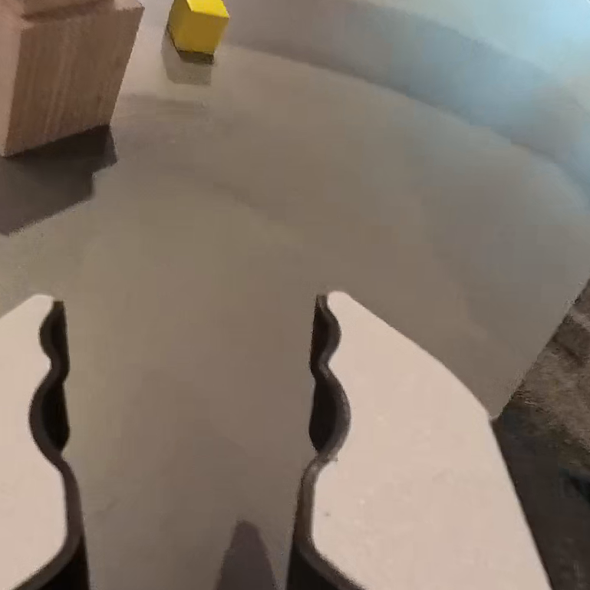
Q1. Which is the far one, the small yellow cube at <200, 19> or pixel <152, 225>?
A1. the small yellow cube at <200, 19>

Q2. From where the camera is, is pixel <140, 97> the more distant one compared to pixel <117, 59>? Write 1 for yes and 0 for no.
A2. 1

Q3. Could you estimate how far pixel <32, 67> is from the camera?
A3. Maybe 189 mm.

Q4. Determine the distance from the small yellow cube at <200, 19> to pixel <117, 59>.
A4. 84 mm

